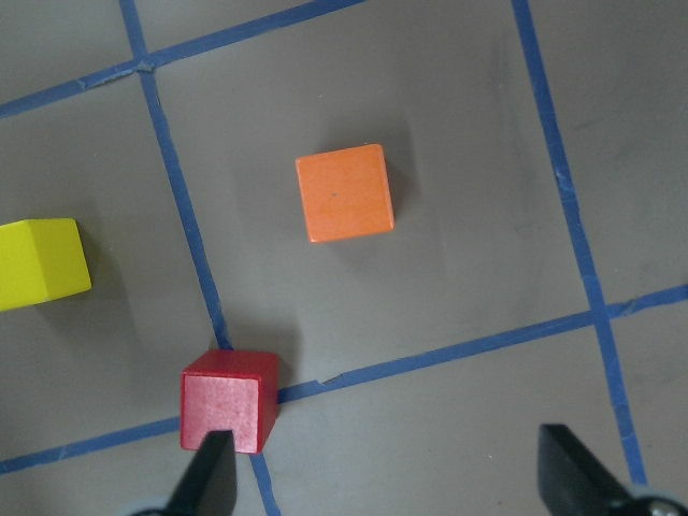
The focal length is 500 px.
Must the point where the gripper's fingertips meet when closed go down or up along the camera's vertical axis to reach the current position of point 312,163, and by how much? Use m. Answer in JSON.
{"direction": "up", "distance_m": 0.110}

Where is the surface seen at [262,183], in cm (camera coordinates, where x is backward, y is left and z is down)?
(-32.9, 5.5, -4.9)

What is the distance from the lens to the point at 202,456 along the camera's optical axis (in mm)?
128

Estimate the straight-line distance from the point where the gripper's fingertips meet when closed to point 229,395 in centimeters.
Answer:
15.6

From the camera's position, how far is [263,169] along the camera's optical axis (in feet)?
1.076

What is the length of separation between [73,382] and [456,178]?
29.7cm

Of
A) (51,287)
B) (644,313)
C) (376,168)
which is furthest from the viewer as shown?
(644,313)

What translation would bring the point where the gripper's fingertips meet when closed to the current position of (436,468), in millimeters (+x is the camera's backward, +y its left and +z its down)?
(-179, -50, 85)

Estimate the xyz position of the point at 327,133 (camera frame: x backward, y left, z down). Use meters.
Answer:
(-0.323, 0.012, -0.080)

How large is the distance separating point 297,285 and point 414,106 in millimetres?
138

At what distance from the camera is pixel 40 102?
33.3cm

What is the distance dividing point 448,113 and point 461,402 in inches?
7.46

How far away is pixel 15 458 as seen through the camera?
358 millimetres

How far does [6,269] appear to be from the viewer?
0.292 metres

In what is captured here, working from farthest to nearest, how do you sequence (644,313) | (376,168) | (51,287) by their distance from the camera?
(644,313) → (51,287) → (376,168)

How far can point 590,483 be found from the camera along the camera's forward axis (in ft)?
0.372

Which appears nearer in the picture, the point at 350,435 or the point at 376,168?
the point at 376,168

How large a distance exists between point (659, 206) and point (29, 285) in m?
0.387

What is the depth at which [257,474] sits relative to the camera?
34.8 cm

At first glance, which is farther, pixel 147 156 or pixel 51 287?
pixel 147 156

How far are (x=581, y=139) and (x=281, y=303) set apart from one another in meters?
0.220

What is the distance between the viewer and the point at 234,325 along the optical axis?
34.0 centimetres

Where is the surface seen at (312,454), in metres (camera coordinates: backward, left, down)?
(-0.344, 0.023, 0.135)

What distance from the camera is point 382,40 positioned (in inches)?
12.45

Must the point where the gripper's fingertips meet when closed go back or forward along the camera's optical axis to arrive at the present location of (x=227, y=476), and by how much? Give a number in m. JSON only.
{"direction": "back", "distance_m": 0.023}

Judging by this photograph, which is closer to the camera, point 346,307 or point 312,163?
point 312,163

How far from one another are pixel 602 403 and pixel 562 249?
105 mm
